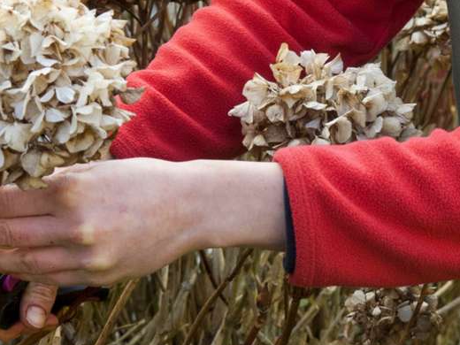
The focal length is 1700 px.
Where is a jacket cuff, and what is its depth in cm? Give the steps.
Pixel: (299, 219)
Opposite edges: (292, 147), (304, 286)
Size in the image = √((304 − 292)² + (286 − 147)²) = 140 px
Actual size ≈ 9.5 cm
Depth = focal length × actual size ÷ size in the image = 1700 × 9.5 ÷ 140 = 115.4 cm
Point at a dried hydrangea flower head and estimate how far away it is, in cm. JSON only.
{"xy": [17, 77], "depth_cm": 105.8}
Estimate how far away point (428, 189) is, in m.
1.173
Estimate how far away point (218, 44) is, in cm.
141.9
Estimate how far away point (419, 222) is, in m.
1.180
